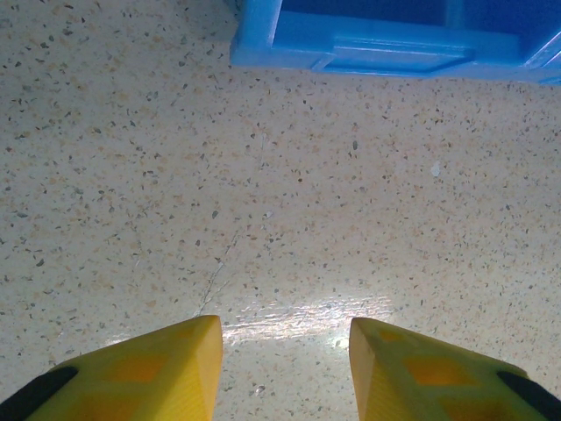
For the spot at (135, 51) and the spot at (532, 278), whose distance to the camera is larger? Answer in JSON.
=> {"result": "spot at (532, 278)"}
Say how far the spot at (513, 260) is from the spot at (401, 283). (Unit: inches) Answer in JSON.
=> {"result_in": 4.0}
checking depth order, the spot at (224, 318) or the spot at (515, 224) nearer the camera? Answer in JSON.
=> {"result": "spot at (224, 318)"}
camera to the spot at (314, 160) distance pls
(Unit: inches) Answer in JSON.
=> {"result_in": 8.1}
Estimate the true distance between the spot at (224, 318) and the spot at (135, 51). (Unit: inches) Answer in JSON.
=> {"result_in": 6.1}
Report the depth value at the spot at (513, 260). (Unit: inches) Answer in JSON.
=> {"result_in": 10.3}
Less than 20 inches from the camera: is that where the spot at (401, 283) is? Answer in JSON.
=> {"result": true}
